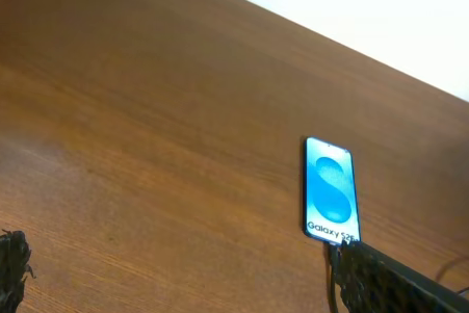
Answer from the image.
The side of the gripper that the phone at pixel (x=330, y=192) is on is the right.
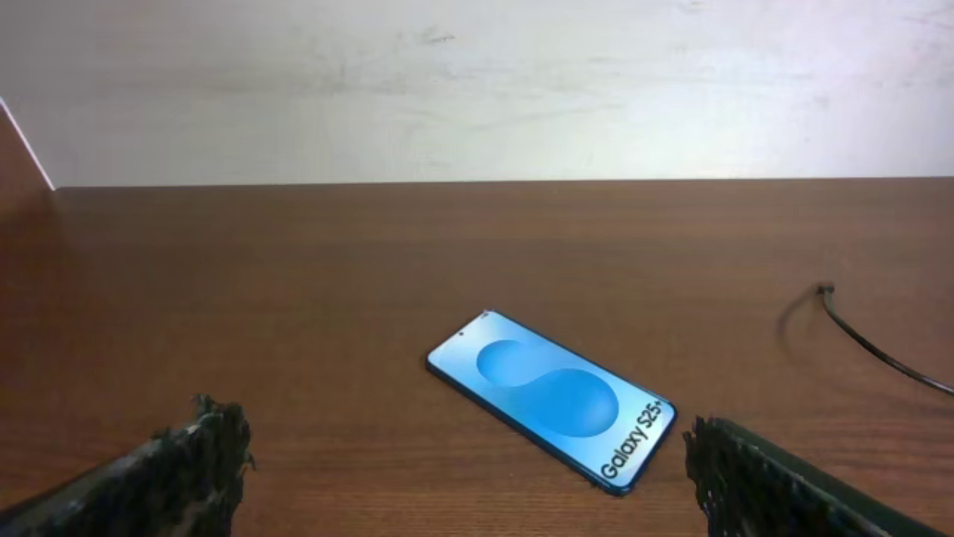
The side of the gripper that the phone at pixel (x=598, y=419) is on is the right.
